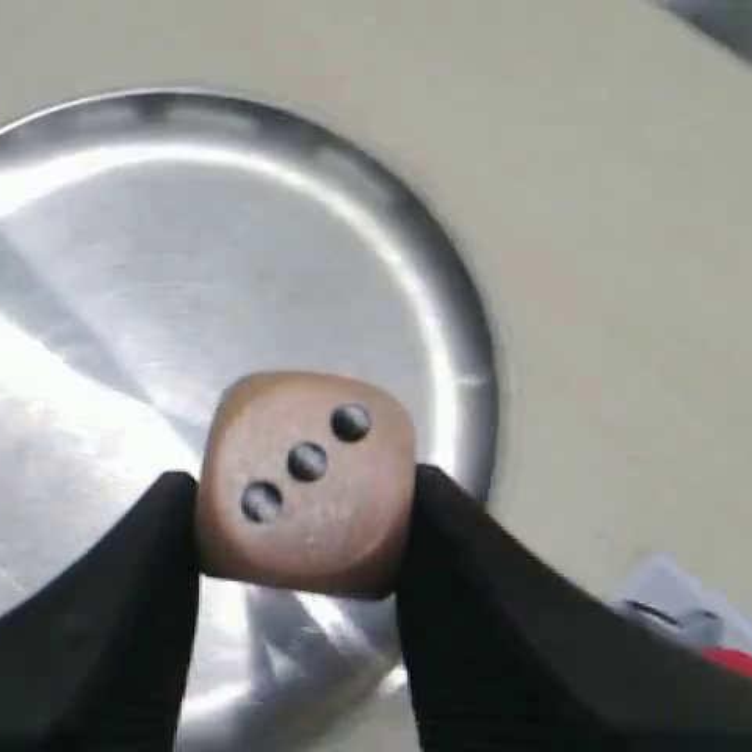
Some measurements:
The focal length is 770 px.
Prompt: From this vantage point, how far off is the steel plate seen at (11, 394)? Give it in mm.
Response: around 287 millimeters

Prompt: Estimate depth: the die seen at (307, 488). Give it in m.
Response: around 0.104 meters

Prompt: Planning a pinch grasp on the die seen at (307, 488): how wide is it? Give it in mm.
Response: around 29 millimeters

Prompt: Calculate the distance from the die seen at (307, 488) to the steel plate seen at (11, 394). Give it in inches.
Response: around 8.2 inches

